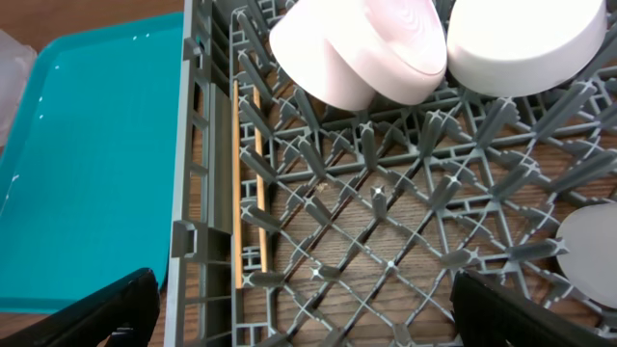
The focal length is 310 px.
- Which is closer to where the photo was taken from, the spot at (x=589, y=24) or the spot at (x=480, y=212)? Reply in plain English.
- Between the spot at (x=589, y=24) and the spot at (x=480, y=212), the one that comes first in depth is the spot at (x=589, y=24).
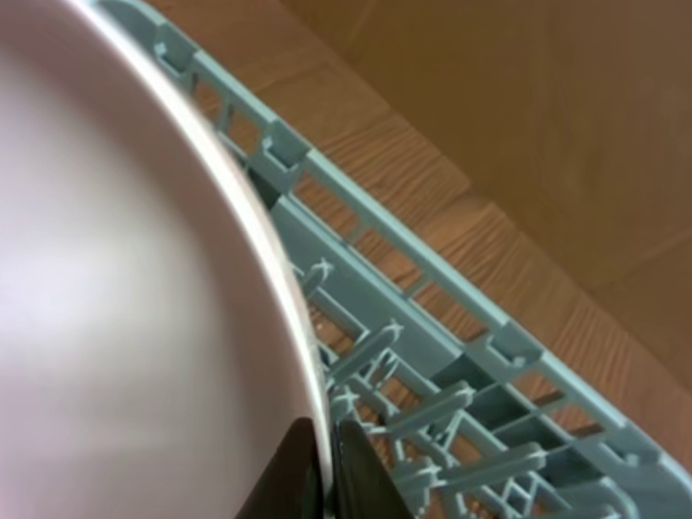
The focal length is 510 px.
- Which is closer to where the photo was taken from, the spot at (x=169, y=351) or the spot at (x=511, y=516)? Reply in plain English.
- Between the spot at (x=169, y=351) and the spot at (x=511, y=516), the one that comes first in depth is the spot at (x=169, y=351).
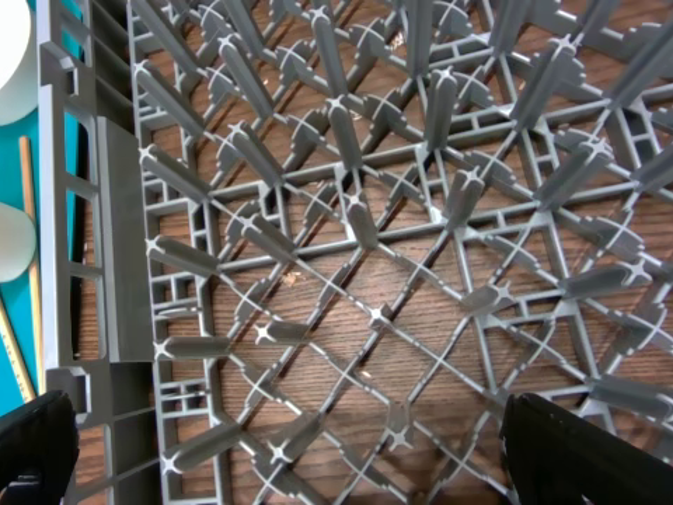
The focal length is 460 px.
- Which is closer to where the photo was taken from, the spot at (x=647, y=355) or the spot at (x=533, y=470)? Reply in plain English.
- Between the spot at (x=647, y=355) and the spot at (x=533, y=470), the one that comes first in depth is the spot at (x=533, y=470).
